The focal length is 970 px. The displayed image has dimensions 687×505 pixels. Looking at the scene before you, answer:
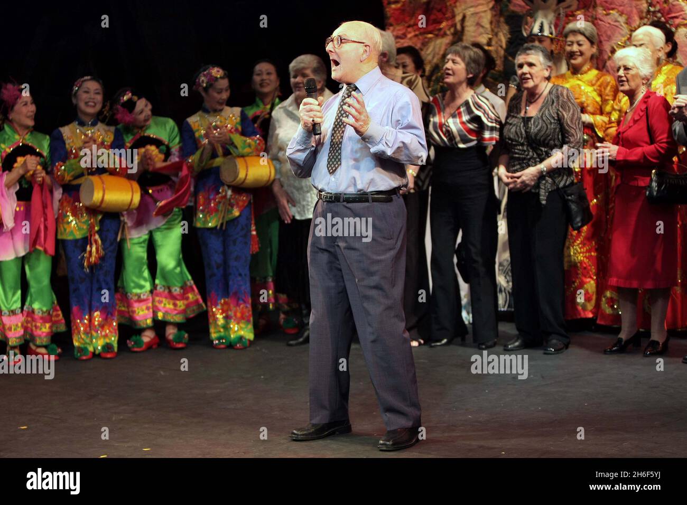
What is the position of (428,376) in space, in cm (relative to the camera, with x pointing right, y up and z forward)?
(44, -63, 495)

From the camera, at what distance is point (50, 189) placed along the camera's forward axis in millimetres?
5574

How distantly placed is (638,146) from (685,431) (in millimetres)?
1994

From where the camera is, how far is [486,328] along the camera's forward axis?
5.64 m

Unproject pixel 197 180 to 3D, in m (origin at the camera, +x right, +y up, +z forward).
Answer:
(-0.88, 0.43, 5.87)

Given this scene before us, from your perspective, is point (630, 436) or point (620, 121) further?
point (620, 121)

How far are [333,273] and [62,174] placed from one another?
2360 millimetres

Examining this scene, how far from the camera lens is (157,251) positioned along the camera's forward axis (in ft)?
19.3

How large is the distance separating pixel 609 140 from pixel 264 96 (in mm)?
2143

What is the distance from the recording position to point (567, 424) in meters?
3.96

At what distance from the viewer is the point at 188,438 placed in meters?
3.86

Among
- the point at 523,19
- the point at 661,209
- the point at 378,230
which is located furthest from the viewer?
the point at 523,19

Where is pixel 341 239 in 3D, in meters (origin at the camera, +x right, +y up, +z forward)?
(-0.01, 0.05, 3.68)

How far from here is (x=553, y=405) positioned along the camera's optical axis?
429cm

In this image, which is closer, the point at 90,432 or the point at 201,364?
the point at 90,432

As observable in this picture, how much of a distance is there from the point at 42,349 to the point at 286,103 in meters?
2.04

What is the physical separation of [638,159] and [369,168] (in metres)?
2.16

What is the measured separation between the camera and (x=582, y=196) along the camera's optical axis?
17.6 ft

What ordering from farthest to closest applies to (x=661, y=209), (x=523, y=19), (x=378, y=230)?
(x=523, y=19) → (x=661, y=209) → (x=378, y=230)

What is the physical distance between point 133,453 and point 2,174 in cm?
239

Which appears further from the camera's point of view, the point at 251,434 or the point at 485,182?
the point at 485,182

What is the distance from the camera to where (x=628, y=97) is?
5.73m

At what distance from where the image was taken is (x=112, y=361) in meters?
5.48
